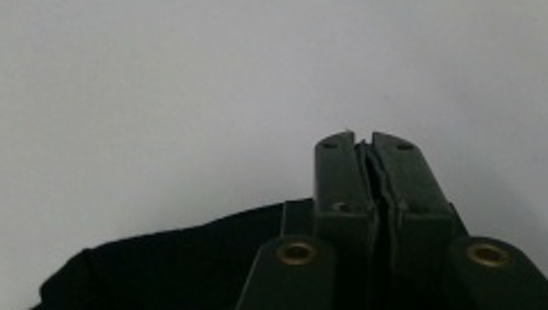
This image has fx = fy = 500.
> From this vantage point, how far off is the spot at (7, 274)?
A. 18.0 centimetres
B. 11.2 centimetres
A.
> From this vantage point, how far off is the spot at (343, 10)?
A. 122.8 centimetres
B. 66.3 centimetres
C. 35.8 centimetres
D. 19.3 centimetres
D.
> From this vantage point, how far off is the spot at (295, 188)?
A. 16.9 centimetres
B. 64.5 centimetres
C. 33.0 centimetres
A.
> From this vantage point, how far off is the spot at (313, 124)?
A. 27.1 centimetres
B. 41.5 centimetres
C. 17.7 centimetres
C.
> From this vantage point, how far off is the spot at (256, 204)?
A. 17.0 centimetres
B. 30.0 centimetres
A.
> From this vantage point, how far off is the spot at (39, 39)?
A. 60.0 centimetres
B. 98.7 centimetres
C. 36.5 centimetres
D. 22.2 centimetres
D.
